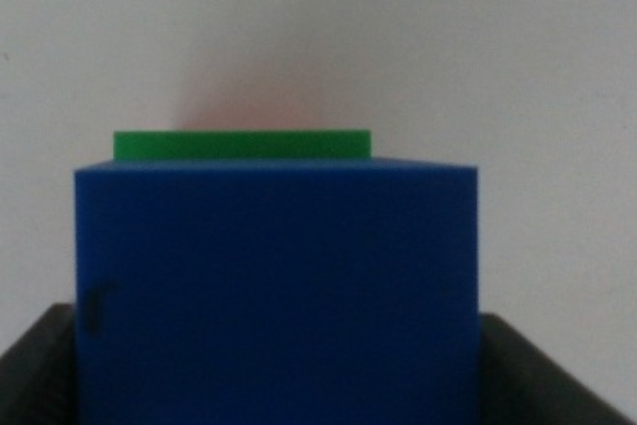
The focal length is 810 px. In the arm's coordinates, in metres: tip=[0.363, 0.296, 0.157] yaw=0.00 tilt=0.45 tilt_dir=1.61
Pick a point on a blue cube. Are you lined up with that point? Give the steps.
Blue cube: at (276, 314)
Going straight down, the gripper lands at: (263, 375)
Offset right in the picture: about 0.001 m
Offset up in the picture: about 0.011 m
Picture right, in the arm's axes = (cos(yaw), sin(yaw)) = (cos(0.00), sin(0.00)) = (1.000, 0.000)
Picture up, in the arm's axes = (-sin(yaw), cos(yaw)) = (0.000, 1.000)
Move = offset right * picture right + offset up * picture up = 0.001 * (1.000, 0.000) + 0.011 * (0.000, 1.000) = (0.001, 0.011) m
Target = tip + move = (0.363, 0.296) + (0.001, 0.011) = (0.364, 0.307) m
Distance to move = sqrt(0.001^2 + 0.011^2) = 0.011 m
Lined up (within 0.02 m)? 0.011 < 0.02, so yes
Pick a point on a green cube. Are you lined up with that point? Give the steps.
Green cube: at (240, 144)
Going straight down, the gripper lands at: (263, 375)
Offset right in the picture: about -0.004 m
Offset up in the picture: about 0.049 m
Picture right, in the arm's axes = (cos(yaw), sin(yaw)) = (cos(0.00), sin(0.00)) = (1.000, 0.000)
Picture up, in the arm's axes = (-sin(yaw), cos(yaw)) = (0.000, 1.000)
Move = offset right * picture right + offset up * picture up = -0.004 * (1.000, 0.000) + 0.049 * (0.000, 1.000) = (-0.004, 0.049) m
Target = tip + move = (0.363, 0.296) + (-0.004, 0.049) = (0.359, 0.345) m
Distance to move = sqrt((-0.004)^2 + 0.049^2) = 0.049 m
Lined up (within 0.02 m)? 0.049 >= 0.02, so no
